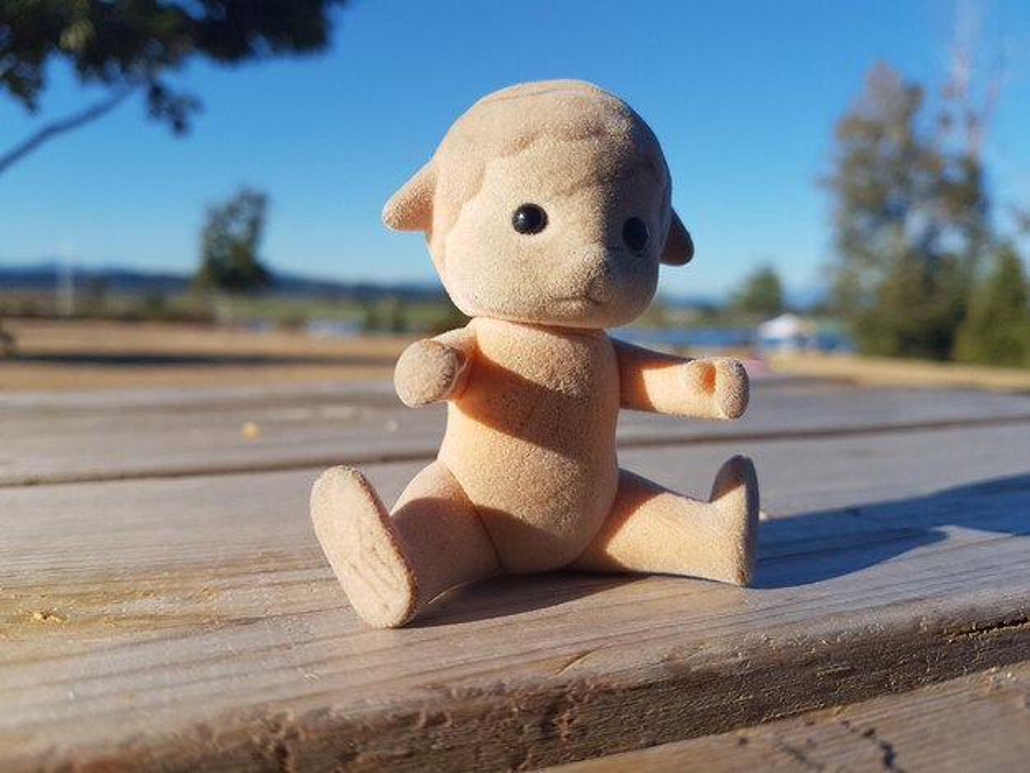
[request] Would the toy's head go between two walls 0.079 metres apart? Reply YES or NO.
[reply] YES
